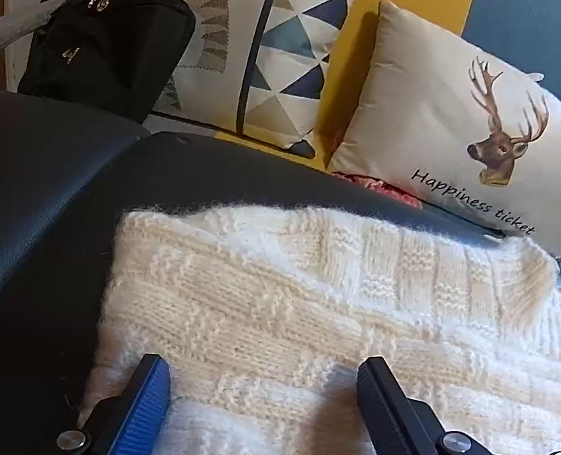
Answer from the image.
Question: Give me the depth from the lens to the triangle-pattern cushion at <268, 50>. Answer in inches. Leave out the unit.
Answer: 21.7

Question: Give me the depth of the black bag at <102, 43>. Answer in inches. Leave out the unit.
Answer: 19.1

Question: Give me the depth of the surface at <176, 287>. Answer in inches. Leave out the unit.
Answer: 4.9

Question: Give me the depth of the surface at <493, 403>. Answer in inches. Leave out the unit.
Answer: 4.8

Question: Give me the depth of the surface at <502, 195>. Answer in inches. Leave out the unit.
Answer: 23.7

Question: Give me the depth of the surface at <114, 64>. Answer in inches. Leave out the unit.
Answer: 18.8

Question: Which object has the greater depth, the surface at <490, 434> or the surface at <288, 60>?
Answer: surface at <288, 60>

